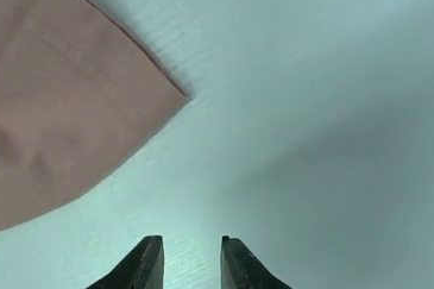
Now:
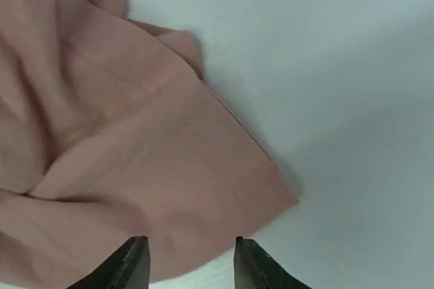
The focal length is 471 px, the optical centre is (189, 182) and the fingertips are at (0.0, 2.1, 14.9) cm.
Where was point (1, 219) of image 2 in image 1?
out of view
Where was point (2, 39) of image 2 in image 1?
out of view
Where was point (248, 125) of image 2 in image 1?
[113, 15]
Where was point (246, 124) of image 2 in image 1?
[110, 13]
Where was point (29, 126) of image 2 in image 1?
out of view
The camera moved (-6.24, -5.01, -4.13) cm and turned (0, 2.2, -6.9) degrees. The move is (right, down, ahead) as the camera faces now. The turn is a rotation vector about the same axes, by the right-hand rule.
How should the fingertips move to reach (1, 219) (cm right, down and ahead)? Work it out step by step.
In image 1: out of view, so can't triangulate
Estimated depth ≈ 25.8 cm
Right of the camera = (x - centre x) × depth / focal length = (1 - 189) × 25.8 / 471 = -10.3 cm
Down from the camera = (y - centre y) × depth / focal length = (219 - 182) × 25.8 / 471 = 2.0 cm
Offset = (right, down, depth) - fingertips = (-10.3, 2.0, 25.8) - (0.0, 2.1, 14.9) = (-10.3, -0.1, 10.9) cm
Between the fingers? no
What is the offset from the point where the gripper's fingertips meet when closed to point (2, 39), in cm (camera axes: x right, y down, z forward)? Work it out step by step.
In image 1: out of view, so can't triangulate
Estimated depth ≈ 22.3 cm
Right of the camera = (x - centre x) × depth / focal length = (2 - 189) × 22.3 / 471 = -8.9 cm
Down from the camera = (y - centre y) × depth / focal length = (39 - 182) × 22.3 / 471 = -6.8 cm
Offset = (right, down, depth) - fingertips = (-8.9, -6.8, 22.3) - (0.0, 2.1, 14.9) = (-8.9, -8.9, 7.4) cm
Between the fingers? no
